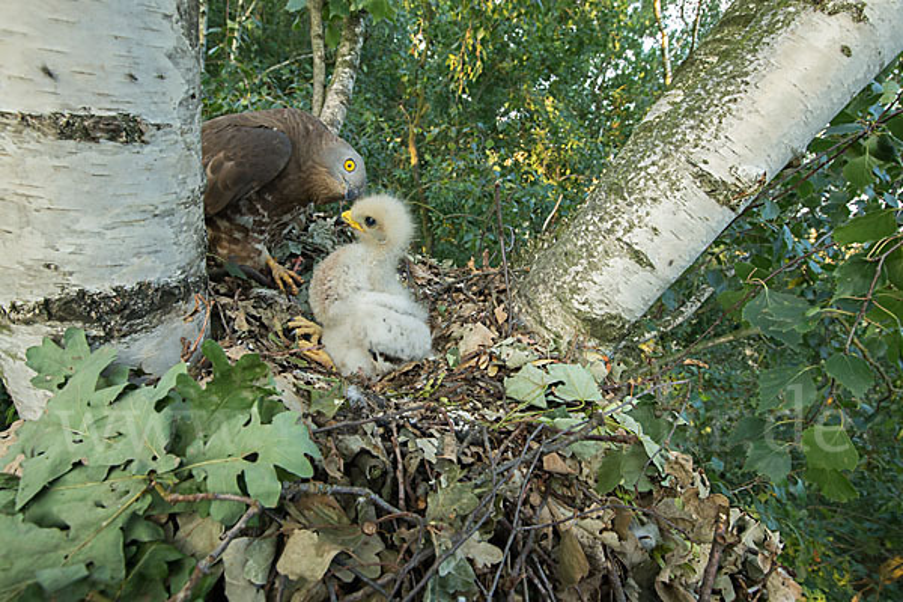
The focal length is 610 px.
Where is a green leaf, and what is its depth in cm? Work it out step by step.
Position in the image: (95, 426)
Opposite edges: (14, 453), (184, 372)
Apparent size = √((184 − 14)² + (453 − 372)²) = 188 px
Actual size ≈ 11.5 cm
Distance from the camera = focal length × actual size ÷ apparent size = 610 × 11.5 ÷ 188 = 37.3 cm
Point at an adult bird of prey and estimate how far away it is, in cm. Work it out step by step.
Position in the image: (270, 181)
Opposite edges: (212, 252), (319, 121)
Apparent size = √((319 − 212)² + (252 − 121)²) = 169 px
Actual size ≈ 24.3 cm
Distance from the camera = focal length × actual size ÷ apparent size = 610 × 24.3 ÷ 169 = 87.7 cm
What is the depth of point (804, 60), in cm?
54.8
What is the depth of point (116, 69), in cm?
38.6
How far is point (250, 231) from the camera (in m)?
0.88
